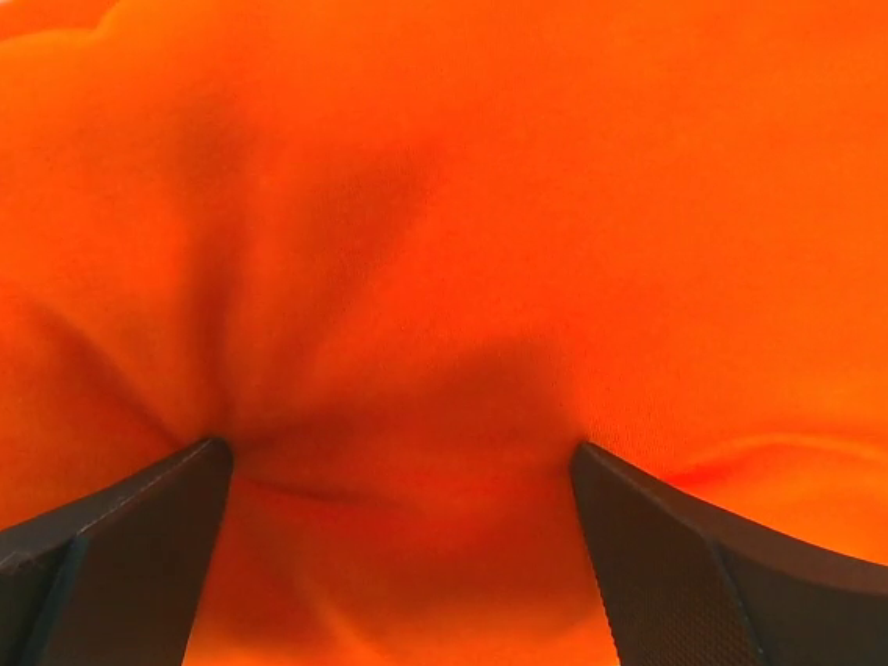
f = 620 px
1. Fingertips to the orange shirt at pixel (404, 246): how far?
5.1 cm
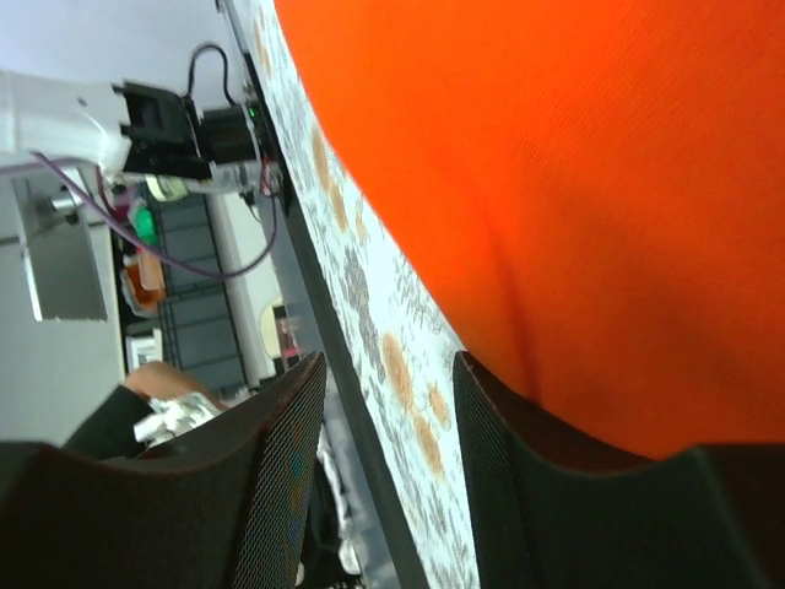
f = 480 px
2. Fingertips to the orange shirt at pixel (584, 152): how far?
8.5 cm
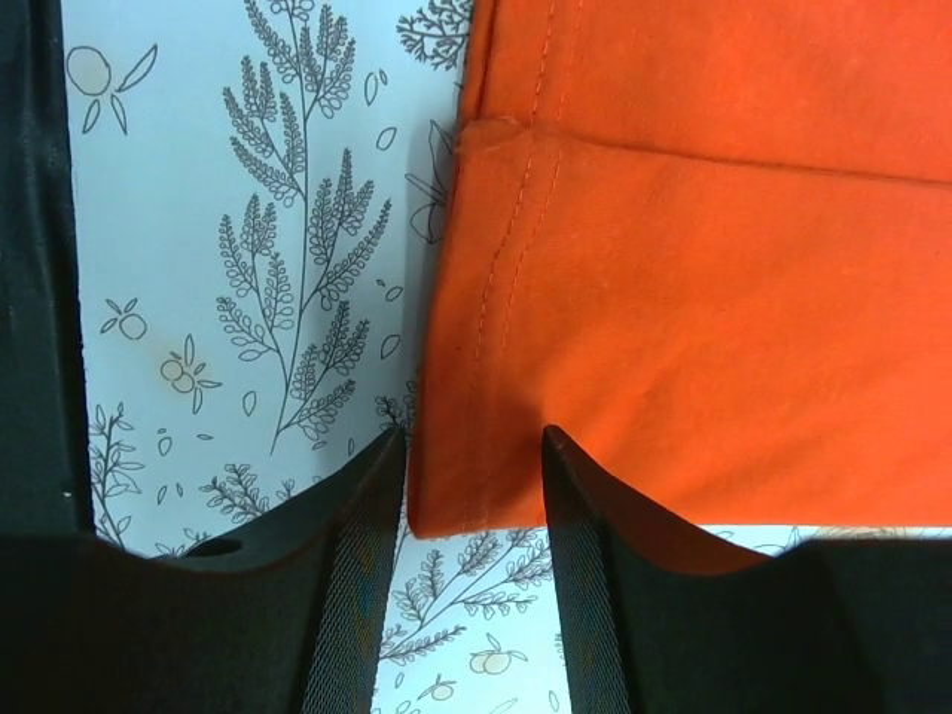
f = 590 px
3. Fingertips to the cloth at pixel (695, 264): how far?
7.1 cm
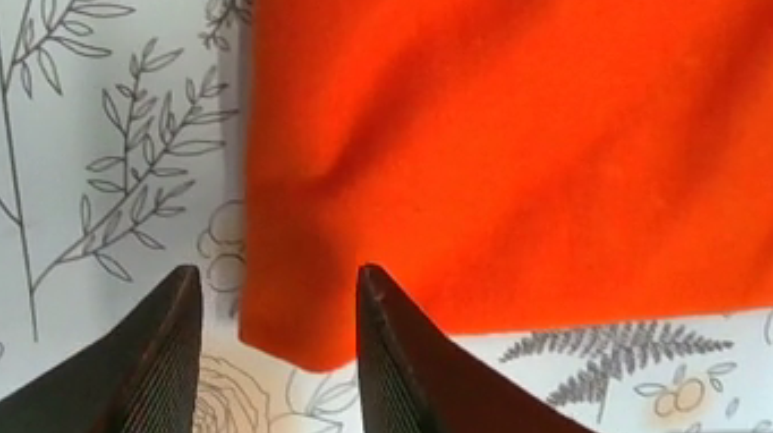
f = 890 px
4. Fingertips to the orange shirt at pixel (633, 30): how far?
8.3 cm
